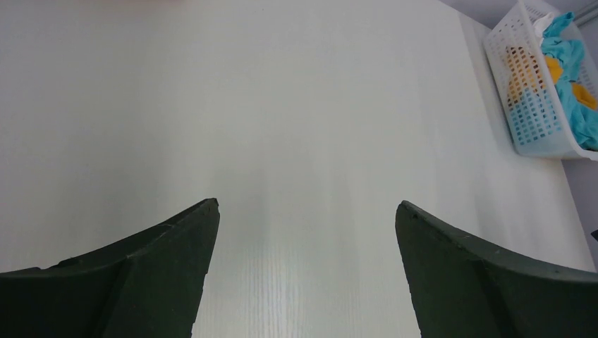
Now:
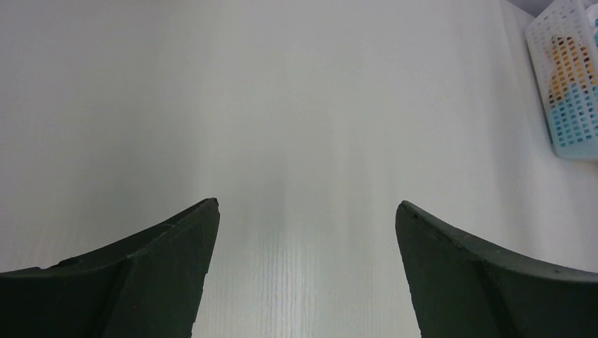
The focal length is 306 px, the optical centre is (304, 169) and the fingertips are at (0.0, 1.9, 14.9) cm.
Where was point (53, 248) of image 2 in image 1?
[42, 251]
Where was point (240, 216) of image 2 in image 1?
[228, 218]
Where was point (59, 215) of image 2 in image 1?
[49, 220]
